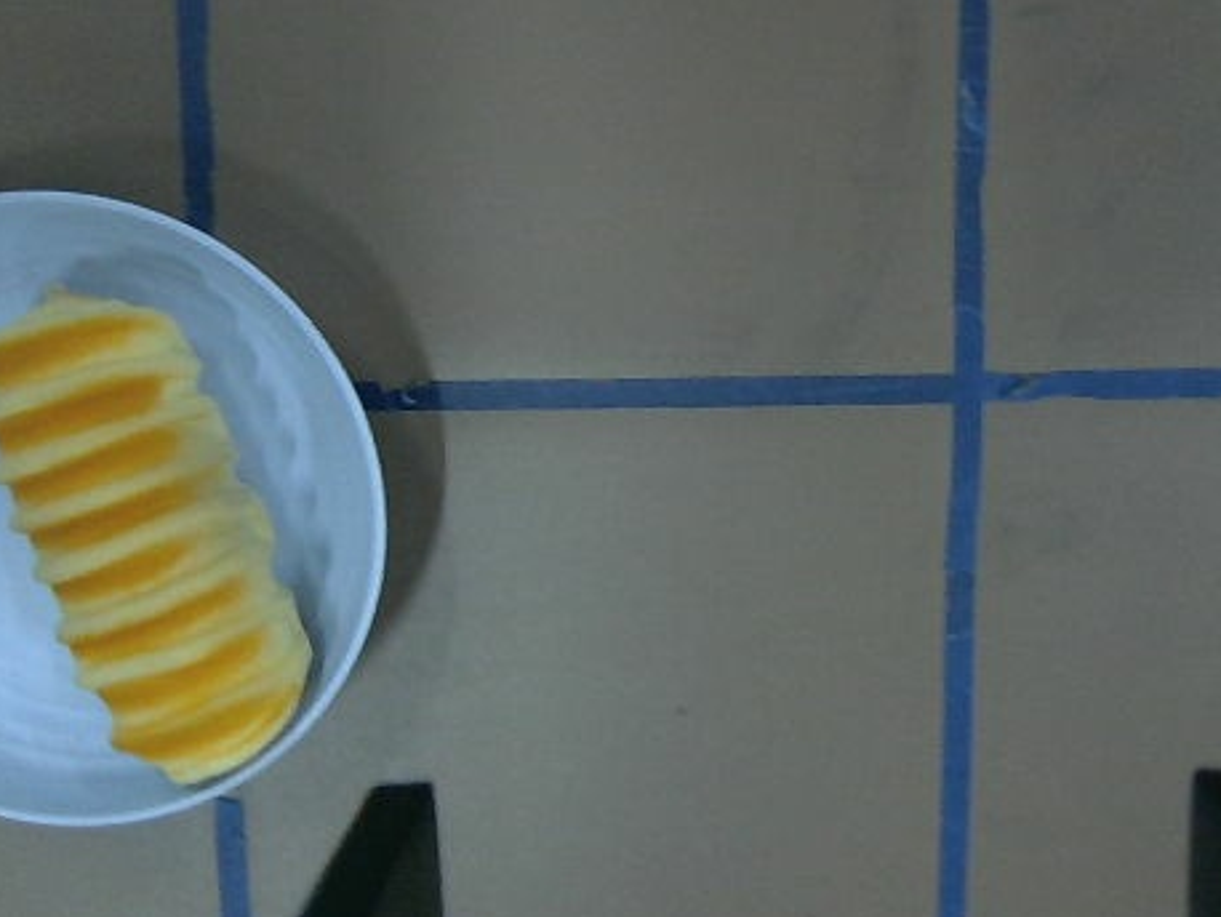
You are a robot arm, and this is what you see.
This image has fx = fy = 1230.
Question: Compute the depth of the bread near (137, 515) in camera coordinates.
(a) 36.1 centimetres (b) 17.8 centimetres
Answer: a

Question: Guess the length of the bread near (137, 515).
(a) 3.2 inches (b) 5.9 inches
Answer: b

